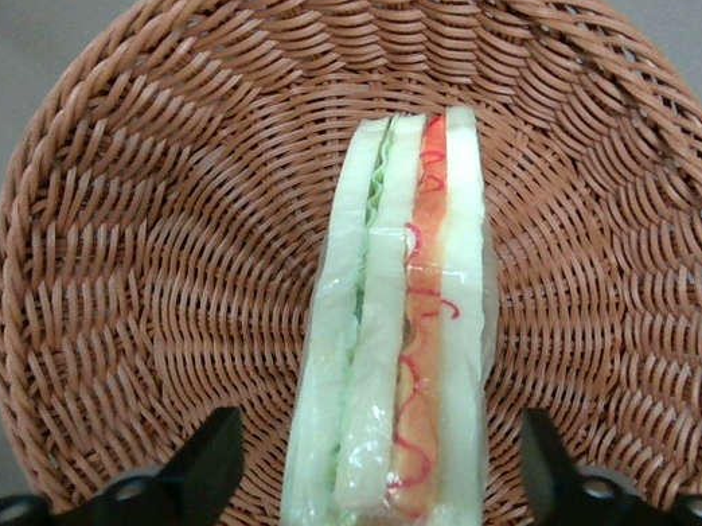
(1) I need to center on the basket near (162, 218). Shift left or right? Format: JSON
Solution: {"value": "left"}
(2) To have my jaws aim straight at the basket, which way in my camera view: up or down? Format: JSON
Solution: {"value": "up"}
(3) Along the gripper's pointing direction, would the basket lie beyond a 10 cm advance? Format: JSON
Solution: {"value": false}
